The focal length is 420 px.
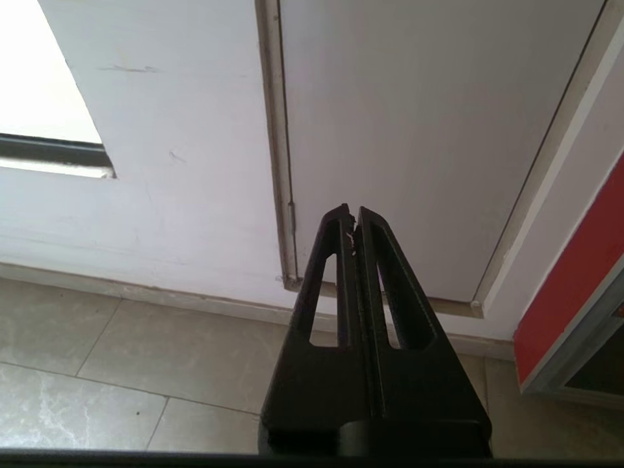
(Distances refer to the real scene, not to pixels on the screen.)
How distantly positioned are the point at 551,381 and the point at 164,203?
1.02 meters

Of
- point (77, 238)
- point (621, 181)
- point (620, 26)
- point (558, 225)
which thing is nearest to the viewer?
point (620, 26)

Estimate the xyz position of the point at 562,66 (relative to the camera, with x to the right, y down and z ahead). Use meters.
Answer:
(0.410, -0.273, 0.685)

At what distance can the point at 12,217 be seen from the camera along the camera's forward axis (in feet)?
4.05

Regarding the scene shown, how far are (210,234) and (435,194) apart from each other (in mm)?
577

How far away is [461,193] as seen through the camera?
90.2 centimetres

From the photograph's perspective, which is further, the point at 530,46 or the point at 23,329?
the point at 23,329

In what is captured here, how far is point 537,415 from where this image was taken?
1130 mm

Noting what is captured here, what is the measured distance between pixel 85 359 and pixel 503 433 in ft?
3.95

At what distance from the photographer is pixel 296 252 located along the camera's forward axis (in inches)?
45.16

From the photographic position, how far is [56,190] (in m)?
1.11

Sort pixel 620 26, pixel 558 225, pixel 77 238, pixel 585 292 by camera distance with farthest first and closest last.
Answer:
pixel 77 238 → pixel 558 225 → pixel 585 292 → pixel 620 26

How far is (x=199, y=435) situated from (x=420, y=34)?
107.1 cm

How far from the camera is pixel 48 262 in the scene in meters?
1.38

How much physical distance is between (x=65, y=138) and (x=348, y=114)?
729 millimetres

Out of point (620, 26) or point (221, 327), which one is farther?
point (221, 327)

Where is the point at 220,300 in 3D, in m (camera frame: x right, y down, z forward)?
(-0.282, 0.208, 1.316)

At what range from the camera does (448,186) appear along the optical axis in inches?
35.35

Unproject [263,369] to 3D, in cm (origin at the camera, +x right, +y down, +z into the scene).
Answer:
(-14.0, 39.6, 123.1)

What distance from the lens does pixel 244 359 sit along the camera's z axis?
1257mm

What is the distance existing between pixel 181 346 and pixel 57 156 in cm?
62.9

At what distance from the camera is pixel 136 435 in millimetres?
1112

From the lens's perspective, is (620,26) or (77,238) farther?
(77,238)
